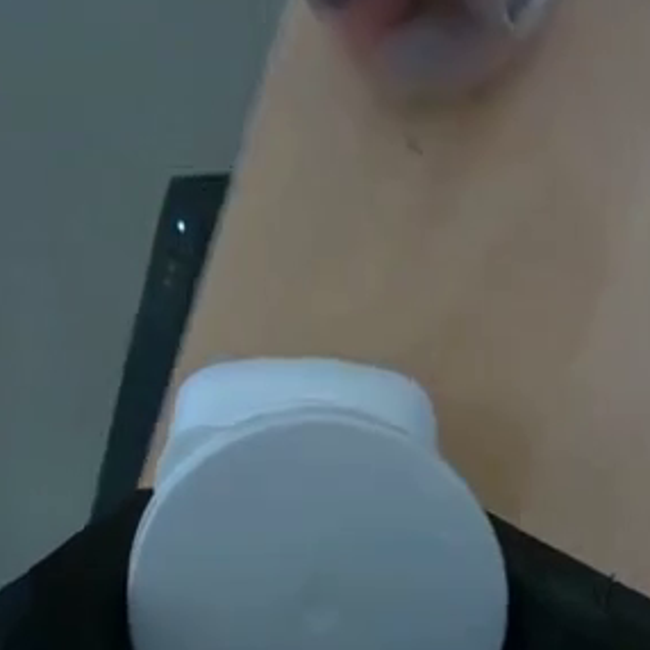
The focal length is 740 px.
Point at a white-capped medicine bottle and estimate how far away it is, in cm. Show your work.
Location: (314, 582)
Opposite edges: (128, 575), (505, 575)
Size in the image = 505 - 128 = 377 px
True size ≈ 3.9 cm
Depth = focal length · true size / size in the image = 740 · 3.9 / 377 = 7.7 cm
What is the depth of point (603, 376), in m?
0.13
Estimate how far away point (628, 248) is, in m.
0.13
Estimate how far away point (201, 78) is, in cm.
119.1
